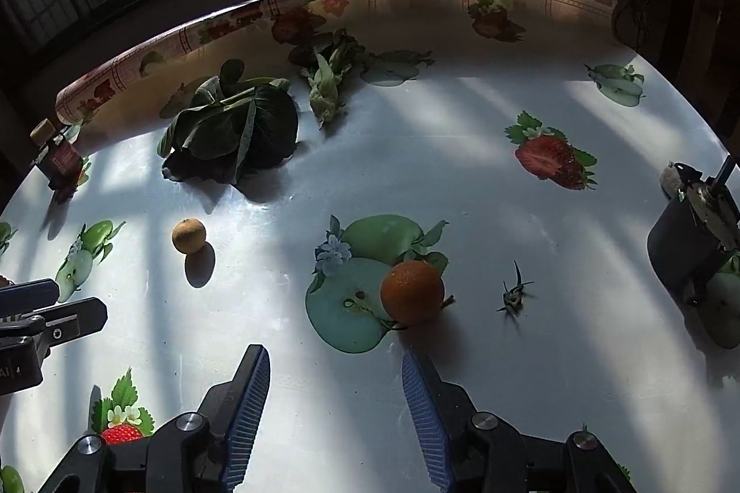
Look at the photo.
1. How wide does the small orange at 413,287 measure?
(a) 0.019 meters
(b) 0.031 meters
(b)
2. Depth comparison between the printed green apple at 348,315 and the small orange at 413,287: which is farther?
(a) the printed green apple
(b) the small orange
(a)
